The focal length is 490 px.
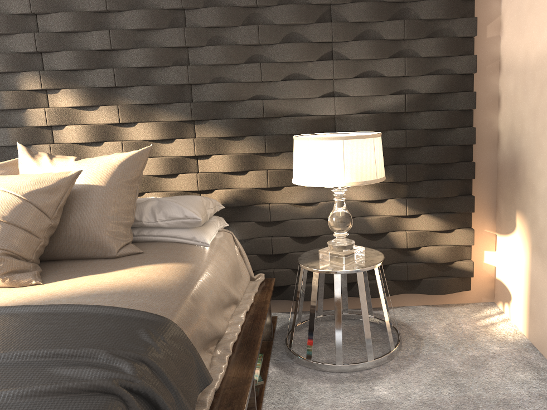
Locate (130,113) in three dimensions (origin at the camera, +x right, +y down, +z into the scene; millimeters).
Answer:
(-789, -510, 2828)

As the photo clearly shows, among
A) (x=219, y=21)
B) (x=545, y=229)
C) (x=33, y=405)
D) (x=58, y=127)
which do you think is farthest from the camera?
(x=58, y=127)

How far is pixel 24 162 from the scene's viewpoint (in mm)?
2380

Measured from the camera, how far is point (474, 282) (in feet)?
9.64

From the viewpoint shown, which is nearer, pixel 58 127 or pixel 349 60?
pixel 349 60

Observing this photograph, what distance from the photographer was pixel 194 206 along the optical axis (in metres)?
2.52

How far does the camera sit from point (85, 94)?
2.82m

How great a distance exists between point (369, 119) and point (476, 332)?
1.31m

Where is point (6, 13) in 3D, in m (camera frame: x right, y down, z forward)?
(-1.43, -1.03, 2.81)

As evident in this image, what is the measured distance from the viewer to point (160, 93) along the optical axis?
2790 mm

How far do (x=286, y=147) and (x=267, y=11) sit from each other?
745 millimetres

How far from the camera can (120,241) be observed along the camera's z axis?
2242 millimetres

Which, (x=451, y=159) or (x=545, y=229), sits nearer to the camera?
(x=545, y=229)

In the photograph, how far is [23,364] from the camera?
1.29m

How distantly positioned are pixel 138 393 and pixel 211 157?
1773 mm

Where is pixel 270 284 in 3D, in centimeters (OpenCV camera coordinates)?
(-2, 45, 280)

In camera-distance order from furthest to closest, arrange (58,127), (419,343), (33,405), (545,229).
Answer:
1. (58,127)
2. (419,343)
3. (545,229)
4. (33,405)

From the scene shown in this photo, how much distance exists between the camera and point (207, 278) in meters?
2.12

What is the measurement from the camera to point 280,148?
2803 mm

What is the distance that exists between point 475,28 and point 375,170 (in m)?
1.08

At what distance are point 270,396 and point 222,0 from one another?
80.4 inches

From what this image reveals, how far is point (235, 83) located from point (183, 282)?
125 cm

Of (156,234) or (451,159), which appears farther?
(451,159)
